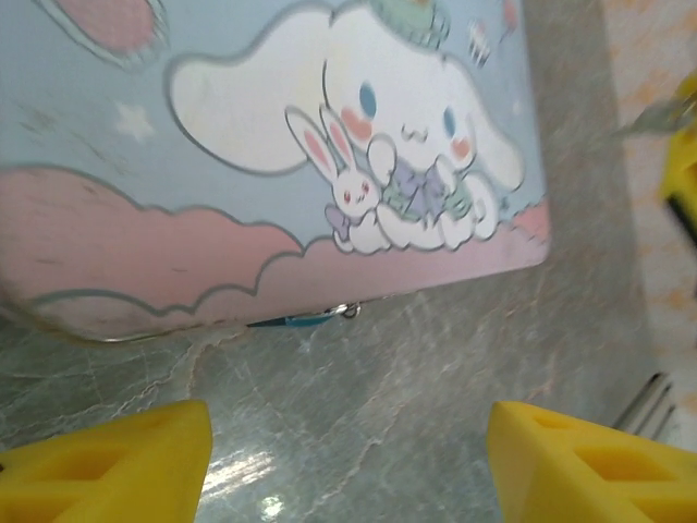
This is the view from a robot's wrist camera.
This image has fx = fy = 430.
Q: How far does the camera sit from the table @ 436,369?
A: 23.1 centimetres
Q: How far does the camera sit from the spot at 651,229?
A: 56.6 centimetres
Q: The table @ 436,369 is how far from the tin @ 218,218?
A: 18.7 centimetres
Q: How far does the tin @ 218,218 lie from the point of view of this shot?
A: 7.1 centimetres
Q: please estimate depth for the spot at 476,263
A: 12.6 centimetres
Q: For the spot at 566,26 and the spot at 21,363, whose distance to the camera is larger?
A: the spot at 566,26
